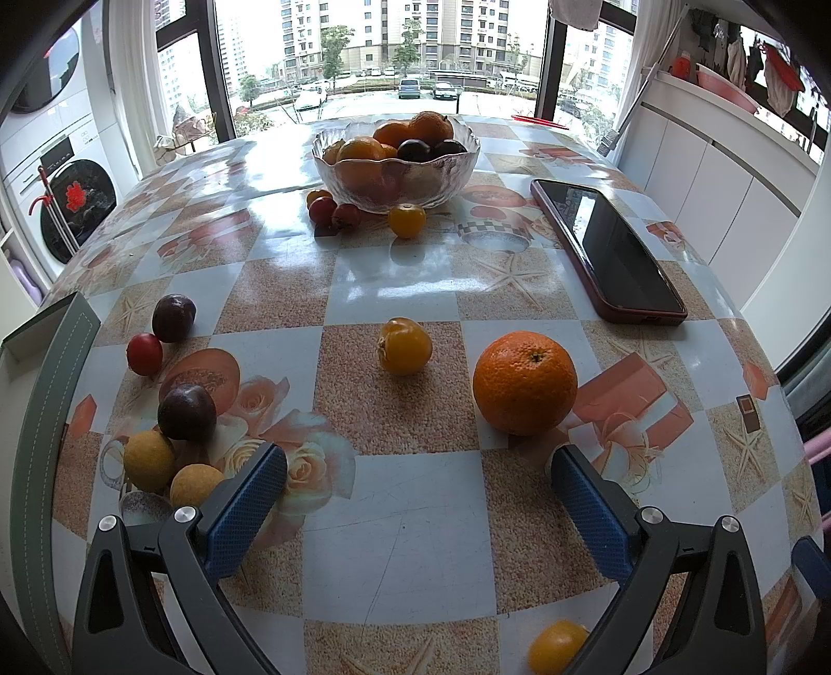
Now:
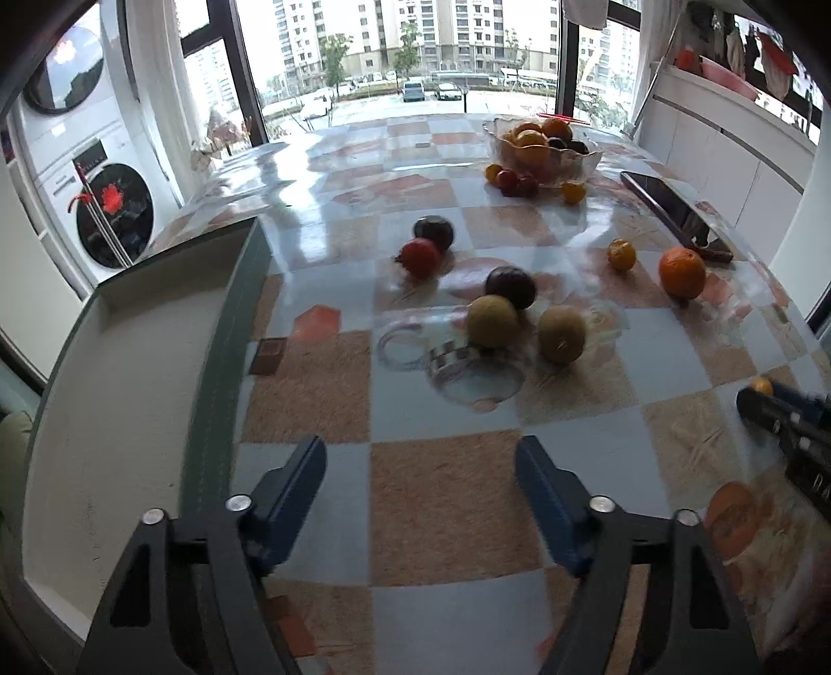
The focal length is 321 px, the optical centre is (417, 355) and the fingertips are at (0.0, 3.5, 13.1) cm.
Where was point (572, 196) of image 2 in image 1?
[403, 228]
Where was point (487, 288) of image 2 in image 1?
[162, 415]
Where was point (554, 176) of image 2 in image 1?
[393, 197]
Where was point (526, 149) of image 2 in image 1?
[340, 166]
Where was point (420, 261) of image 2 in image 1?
[142, 360]
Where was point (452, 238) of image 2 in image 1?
[191, 323]
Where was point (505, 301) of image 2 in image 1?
[156, 438]
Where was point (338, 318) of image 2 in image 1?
[93, 414]
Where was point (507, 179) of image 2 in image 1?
[320, 211]
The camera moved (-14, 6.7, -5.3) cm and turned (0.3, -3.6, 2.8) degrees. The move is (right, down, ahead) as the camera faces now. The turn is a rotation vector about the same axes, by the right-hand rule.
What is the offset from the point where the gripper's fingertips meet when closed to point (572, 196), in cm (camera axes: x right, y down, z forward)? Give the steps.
Same point in image 1: (403, 228)
Lens distortion: too large to triangulate
Depth: about 23.7 cm
Right of the camera: about 13.8 cm
Down from the camera: about -14.2 cm
Offset = (right, down, depth) - fingertips = (13.8, -14.2, 23.7) - (0.0, 3.5, 13.1) = (13.8, -17.7, 10.6) cm
Is that point where the fingertips would close? no
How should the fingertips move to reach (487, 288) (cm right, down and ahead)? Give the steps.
Same point in image 1: (162, 415)
Lens distortion: too large to triangulate
Depth: about 16.4 cm
Right of the camera = (x - centre x) * depth / focal length = (487 - 417) * 16.4 / 321 = 3.6 cm
Down from the camera = (y - centre y) * depth / focal length = (288 - 355) * 16.4 / 321 = -3.4 cm
Offset = (right, down, depth) - fingertips = (3.6, -3.4, 16.4) - (0.0, 3.5, 13.1) = (3.6, -6.9, 3.3) cm
Is that point where the fingertips would close? no
